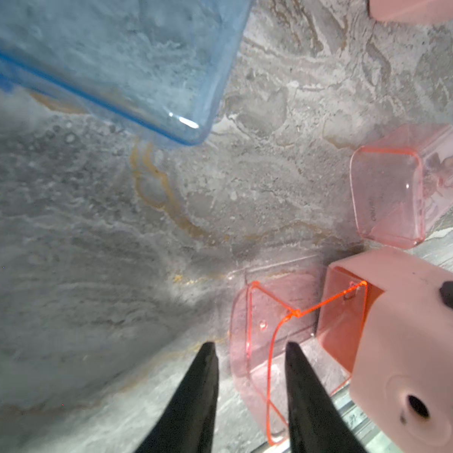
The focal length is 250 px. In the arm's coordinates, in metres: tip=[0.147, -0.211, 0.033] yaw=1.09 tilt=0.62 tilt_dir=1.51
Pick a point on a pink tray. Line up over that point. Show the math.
Pink tray: at (259, 333)
Spot straight below the gripper: (222, 322)
Offset right in the image ≈ 0.020 m
Offset up in the image ≈ -0.013 m
Image right, in the arm's axes = (cos(yaw), sin(yaw)) = (cos(1.09), sin(1.09)) = (0.462, 0.887)
Image up, in the arm's axes = (-sin(yaw), cos(yaw)) = (-0.887, 0.462)
Move = offset right · image right + offset up · image up = 0.020 · (0.462, 0.887) + (-0.013) · (-0.887, 0.462) = (0.021, 0.012) m
Target = tip + move = (0.147, -0.211) + (0.021, 0.012) = (0.168, -0.199) m
Distance to move = √(0.021² + 0.012²) = 0.024 m
Lined up before moving (within 0.02 m)? 0.024 ≥ 0.02, so no
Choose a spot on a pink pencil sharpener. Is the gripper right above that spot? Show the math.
Pink pencil sharpener: at (435, 353)
Spot straight below the gripper: (222, 322)
Offset right in the image ≈ 0.053 m
Offset up in the image ≈ 0.005 m (measured in the arm's xy plane; from this camera angle, the point appears below the landing spot)
Image right, in the arm's axes = (cos(yaw), sin(yaw)) = (cos(1.09), sin(1.09)) = (0.462, 0.887)
Image up, in the arm's axes = (-sin(yaw), cos(yaw)) = (-0.887, 0.462)
Move = offset right · image right + offset up · image up = 0.053 · (0.462, 0.887) + 0.005 · (-0.887, 0.462) = (0.020, 0.049) m
Target = tip + move = (0.147, -0.211) + (0.020, 0.049) = (0.167, -0.162) m
Distance to move = √(0.020² + 0.049²) = 0.053 m
Lined up (within 0.02 m)? 0.053 ≥ 0.02, so no
